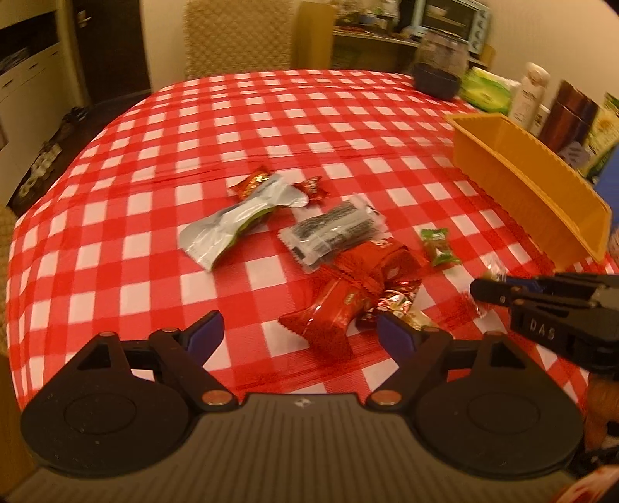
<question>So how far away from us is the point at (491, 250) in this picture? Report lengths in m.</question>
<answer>I'd say 0.259 m.</answer>
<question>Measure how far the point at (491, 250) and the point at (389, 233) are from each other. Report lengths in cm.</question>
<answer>About 12.0 cm.</answer>
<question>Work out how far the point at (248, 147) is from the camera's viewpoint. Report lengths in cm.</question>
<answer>Approximately 33.6 cm.</answer>
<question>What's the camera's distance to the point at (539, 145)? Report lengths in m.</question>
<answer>Somewhere near 0.338 m.</answer>
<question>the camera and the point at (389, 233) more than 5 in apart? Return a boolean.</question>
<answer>true</answer>
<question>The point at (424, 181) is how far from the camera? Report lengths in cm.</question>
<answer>I'd say 32.1 cm.</answer>
